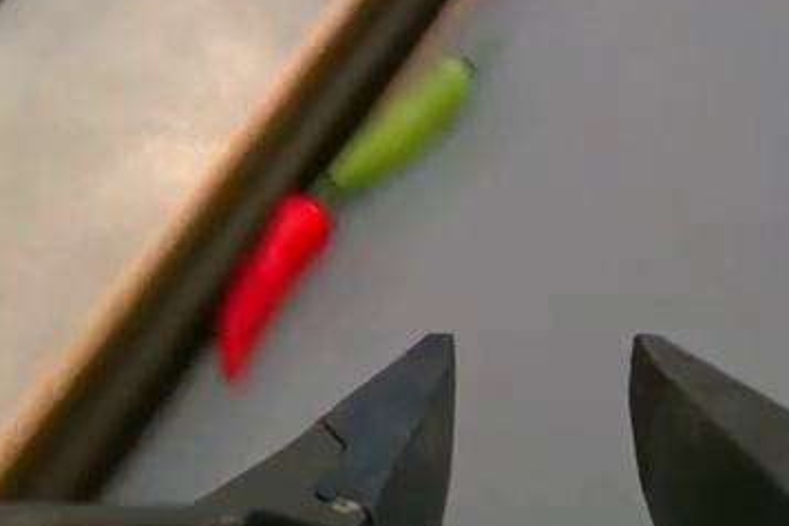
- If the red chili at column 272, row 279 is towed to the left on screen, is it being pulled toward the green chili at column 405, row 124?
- No
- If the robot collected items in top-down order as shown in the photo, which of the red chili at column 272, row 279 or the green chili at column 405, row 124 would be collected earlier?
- The green chili
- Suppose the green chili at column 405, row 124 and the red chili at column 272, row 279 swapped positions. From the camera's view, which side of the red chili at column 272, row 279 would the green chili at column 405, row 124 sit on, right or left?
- Left
